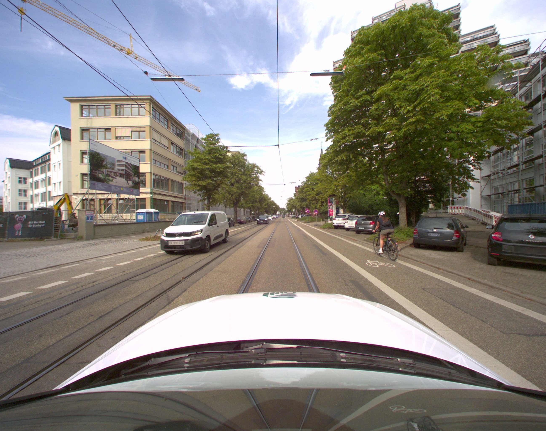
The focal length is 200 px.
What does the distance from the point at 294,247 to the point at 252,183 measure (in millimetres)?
28493

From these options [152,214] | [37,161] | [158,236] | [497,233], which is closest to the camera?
[497,233]

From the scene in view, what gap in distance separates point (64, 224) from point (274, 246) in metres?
14.1

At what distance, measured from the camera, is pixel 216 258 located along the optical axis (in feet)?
24.2

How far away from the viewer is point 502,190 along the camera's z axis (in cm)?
1976

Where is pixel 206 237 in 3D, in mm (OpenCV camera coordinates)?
(-2857, 920, 8834)

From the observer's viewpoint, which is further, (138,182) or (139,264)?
(138,182)

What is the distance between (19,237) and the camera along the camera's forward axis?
45.1 feet

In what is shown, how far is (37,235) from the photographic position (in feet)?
45.4

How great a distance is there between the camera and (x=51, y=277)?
5.50 meters

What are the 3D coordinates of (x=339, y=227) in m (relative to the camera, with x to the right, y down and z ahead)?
(7.60, 1.36, 23.34)

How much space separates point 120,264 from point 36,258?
4.99 meters

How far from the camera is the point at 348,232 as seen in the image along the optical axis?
17.3 metres

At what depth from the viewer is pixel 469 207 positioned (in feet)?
68.1

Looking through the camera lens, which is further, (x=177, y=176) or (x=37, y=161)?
(x=37, y=161)

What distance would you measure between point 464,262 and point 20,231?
24.2 metres

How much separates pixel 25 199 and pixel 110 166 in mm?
83997

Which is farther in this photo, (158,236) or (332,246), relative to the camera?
(158,236)

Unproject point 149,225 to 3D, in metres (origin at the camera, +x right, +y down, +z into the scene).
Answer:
(-11.89, 0.95, 19.90)

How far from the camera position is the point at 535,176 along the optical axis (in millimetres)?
15080

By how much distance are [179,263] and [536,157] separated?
23993 millimetres

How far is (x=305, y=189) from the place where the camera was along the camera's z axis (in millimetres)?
43189

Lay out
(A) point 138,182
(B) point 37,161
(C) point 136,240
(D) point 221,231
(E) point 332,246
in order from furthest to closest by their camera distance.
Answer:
(B) point 37,161
(A) point 138,182
(C) point 136,240
(D) point 221,231
(E) point 332,246
